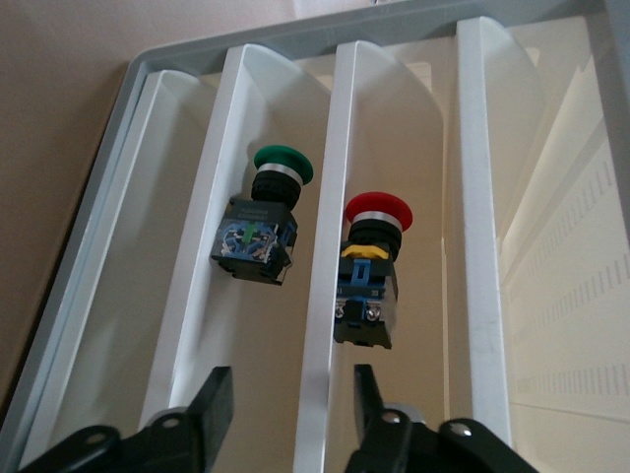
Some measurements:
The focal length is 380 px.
Q1. Is the point at 152,160 farther from the camera than the red-capped button at 374,269, or is it the other way around? Tell me briefly.
A1. Farther: the point at 152,160

Q2. The red-capped button at 374,269 to the green-capped button at 264,232, how far? Tell me briefly.
A2. Straight line: 62 mm.

Q3. Is the point at 473,316 nearer to the camera than the green-capped button at 264,232, or the other way round? Tell me briefly.
A3. The nearer one is the point at 473,316.

Q4. Based on this photo, what's the distance between the point at 152,160 and the point at 127,213? Tell me briefly.
A4. 39 mm

Q5. For this image, is the camera closer to the point at 127,213 or not, when compared with the point at 198,257? Answer yes or no.
A5. no

Q6. Depth ordering question: the point at 0,177 in front of the point at 508,197 relative to the camera? Answer yes or no.
A6. yes

Q7. How far into the scene is the point at 2,328, counting from the camera? Tell me briefly.
A7. Roughly 184 mm from the viewpoint.

